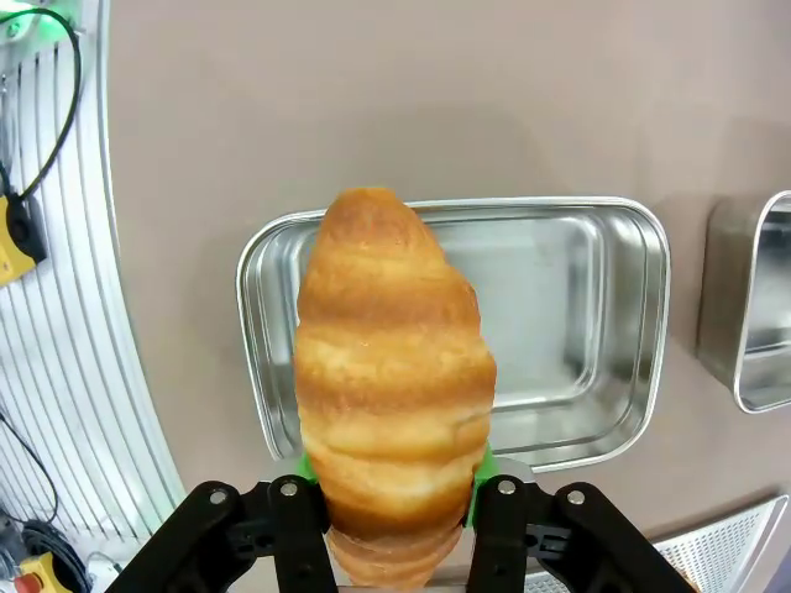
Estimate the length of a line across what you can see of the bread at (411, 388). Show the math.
Actual span: about 5.0 cm
Opposite edges: (294, 388), (494, 388)
Span in pixels = 494 - 294 = 200 px
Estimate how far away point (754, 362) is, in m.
0.234
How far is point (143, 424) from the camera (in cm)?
40.8
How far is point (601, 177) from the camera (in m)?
0.215
